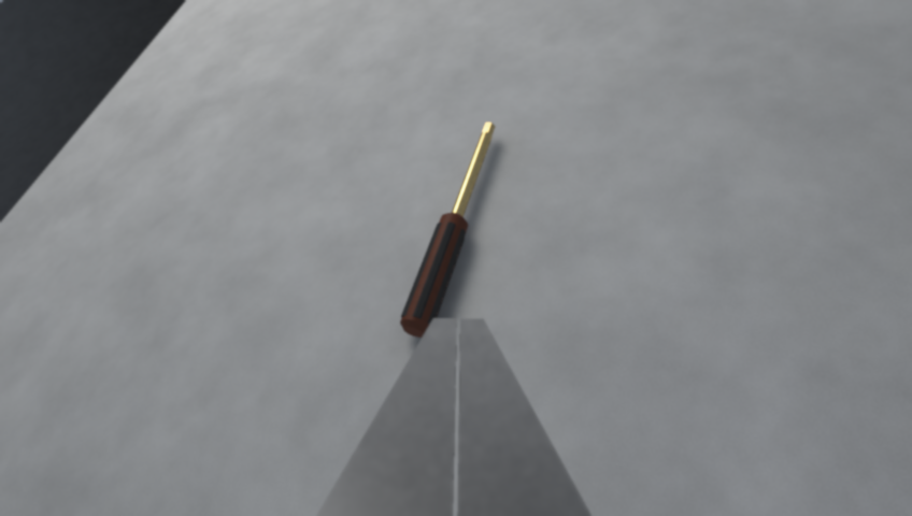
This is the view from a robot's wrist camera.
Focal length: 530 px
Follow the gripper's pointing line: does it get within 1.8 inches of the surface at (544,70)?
no

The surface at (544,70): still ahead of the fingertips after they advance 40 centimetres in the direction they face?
no

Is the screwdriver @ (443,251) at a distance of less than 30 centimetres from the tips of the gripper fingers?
yes

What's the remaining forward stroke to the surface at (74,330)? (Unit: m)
0.218 metres

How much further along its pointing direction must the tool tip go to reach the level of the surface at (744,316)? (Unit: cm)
9.5 centimetres

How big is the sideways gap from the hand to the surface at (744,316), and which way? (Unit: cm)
13.2 centimetres right

